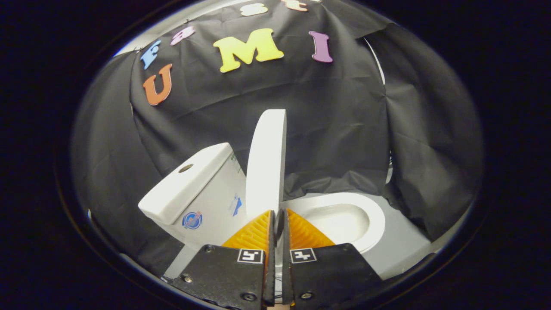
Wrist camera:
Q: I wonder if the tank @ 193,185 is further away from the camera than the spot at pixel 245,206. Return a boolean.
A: False
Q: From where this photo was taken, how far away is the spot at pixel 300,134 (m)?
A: 0.964 meters
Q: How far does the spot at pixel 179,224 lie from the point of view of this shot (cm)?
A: 16.5 centimeters
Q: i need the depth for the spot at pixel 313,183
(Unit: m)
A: 1.179 meters
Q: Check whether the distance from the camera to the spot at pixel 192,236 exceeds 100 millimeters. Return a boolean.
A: True
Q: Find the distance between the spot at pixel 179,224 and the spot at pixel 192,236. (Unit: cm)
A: 4.2 centimeters
